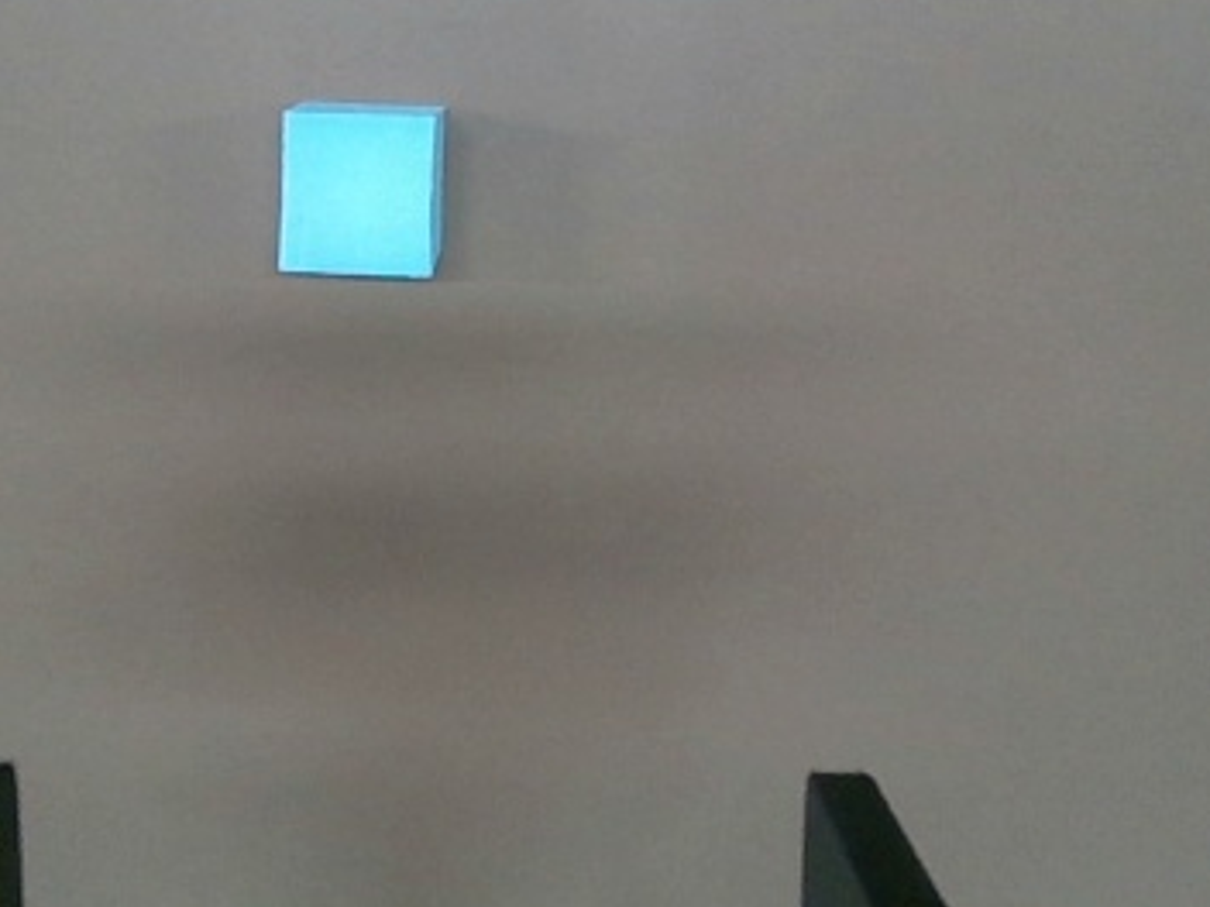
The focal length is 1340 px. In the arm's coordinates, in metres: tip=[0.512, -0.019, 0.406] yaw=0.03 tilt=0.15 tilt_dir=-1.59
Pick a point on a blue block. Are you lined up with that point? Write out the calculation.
Blue block: pixel (366, 166)
Spot straight below the gripper: (484, 209)
Gap right in the picture ~ -0.043 m
Gap up in the picture ~ 0.027 m
Picture right, in the arm's axes = (cos(yaw), sin(yaw)) = (cos(0.03), sin(0.03)) = (1.000, 0.030)
Picture up, in the arm's axes = (-sin(yaw), cos(yaw)) = (-0.030, 1.000)
Move = gap right * picture right + gap up * picture up = -0.043 * (1.000, 0.030) + 0.027 * (-0.030, 1.000) = (-0.044, 0.026) m
New position = tip + move = (0.512, -0.019) + (-0.044, 0.026) = (0.468, 0.007) m
Length of the move = sqrt((-0.044)**2 + 0.026**2) = 0.051 m
Lined up (within 0.02 m)? 0.051 >= 0.02, so no
